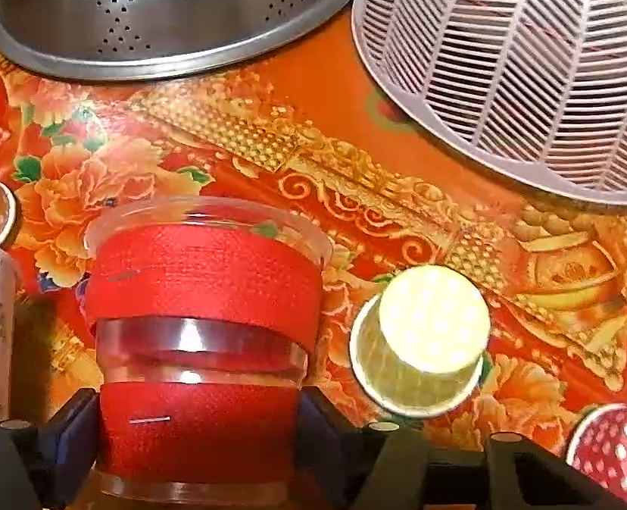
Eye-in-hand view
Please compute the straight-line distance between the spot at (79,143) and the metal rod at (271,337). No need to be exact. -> This photo doesn't show any metal rod.
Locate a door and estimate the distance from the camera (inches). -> I don't see any door in this image.
